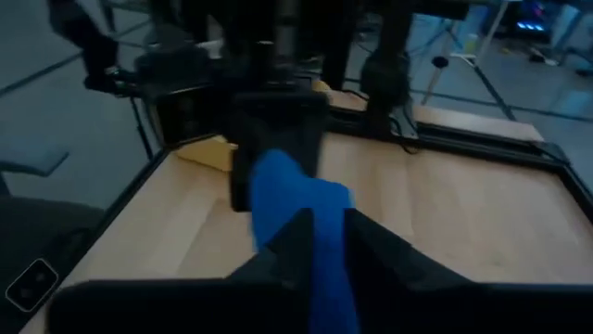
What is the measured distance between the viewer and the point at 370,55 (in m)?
0.52

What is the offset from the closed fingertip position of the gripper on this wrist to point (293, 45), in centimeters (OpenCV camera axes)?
(-1.4, -8.5, 5.3)

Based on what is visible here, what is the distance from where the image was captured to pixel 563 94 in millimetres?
2804

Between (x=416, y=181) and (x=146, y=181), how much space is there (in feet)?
1.48

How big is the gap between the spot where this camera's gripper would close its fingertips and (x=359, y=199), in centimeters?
38.4

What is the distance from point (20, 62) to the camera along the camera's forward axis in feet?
7.54

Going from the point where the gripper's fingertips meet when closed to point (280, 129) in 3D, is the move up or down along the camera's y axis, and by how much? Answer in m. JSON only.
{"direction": "up", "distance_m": 0.042}

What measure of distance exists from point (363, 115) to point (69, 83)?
93.99 inches

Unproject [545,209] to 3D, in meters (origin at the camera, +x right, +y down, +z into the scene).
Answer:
(0.417, 0.069, 0.503)

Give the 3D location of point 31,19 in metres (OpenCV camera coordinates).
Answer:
(-2.639, -1.457, 2.928)

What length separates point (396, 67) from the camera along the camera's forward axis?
51.0cm

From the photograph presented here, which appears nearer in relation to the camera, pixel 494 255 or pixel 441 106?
pixel 494 255

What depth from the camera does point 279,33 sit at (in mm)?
160

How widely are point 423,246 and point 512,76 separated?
3.42 metres

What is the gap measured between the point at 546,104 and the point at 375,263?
338.4cm

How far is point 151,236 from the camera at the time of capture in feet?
1.31

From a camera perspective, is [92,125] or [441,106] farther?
[441,106]

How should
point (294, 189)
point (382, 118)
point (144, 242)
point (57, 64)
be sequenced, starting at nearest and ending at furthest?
point (294, 189)
point (144, 242)
point (382, 118)
point (57, 64)

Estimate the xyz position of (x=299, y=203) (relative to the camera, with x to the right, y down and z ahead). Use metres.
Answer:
(0.000, 0.015, 0.126)

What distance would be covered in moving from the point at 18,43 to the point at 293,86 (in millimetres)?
3505

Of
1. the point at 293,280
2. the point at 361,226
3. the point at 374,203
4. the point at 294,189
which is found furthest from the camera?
the point at 374,203

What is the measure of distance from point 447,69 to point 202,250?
328.7 centimetres

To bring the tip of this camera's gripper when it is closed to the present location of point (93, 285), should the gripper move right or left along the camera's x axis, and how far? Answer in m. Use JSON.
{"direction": "left", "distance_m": 0.035}

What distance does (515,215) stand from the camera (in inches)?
19.16

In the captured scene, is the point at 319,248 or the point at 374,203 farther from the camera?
the point at 374,203

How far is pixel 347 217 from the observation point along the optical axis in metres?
0.10

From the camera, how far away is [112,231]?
0.40 meters
